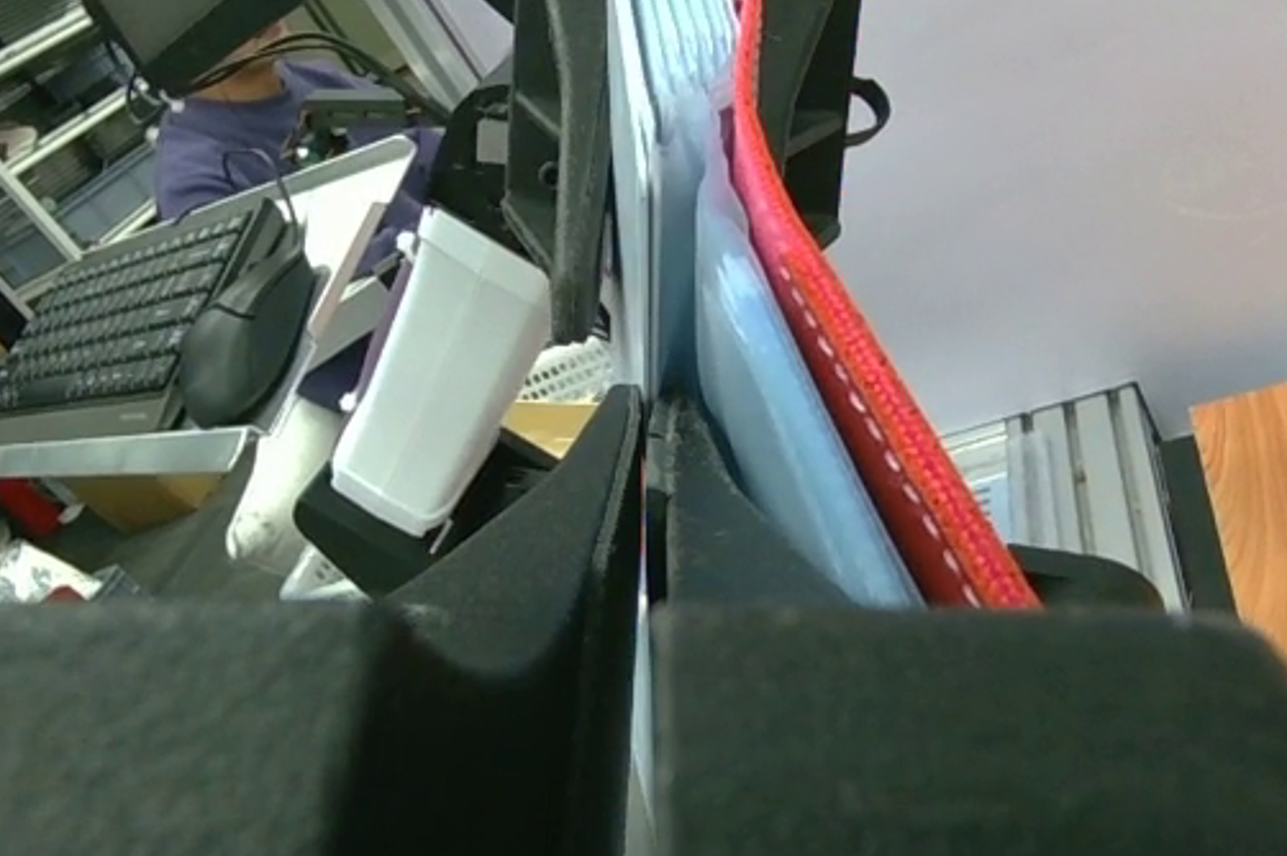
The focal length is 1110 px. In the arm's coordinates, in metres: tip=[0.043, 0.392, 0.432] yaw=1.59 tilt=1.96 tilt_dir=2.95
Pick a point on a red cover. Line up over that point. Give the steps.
Red cover: at (947, 542)
Going straight down, the gripper lands at: (656, 417)
Gap right in the picture ≈ 0.031 m
Gap up in the picture ≈ -0.039 m
Picture right, in the arm's axes = (cos(yaw), sin(yaw)) = (cos(1.59), sin(1.59)) = (-0.019, 1.000)
Picture up, in the arm's axes = (-sin(yaw), cos(yaw)) = (-1.000, -0.019)
Move = gap right * picture right + gap up * picture up = 0.031 * (-0.019, 1.000) + (-0.039) * (-1.000, -0.019) = (0.038, 0.032) m
New position = tip + move = (0.043, 0.392) + (0.038, 0.032) = (0.081, 0.424) m
Distance to move = sqrt(0.038^2 + 0.032^2) = 0.050 m
Lined up before the move (within 0.02 m)? 0.050 >= 0.02, so no
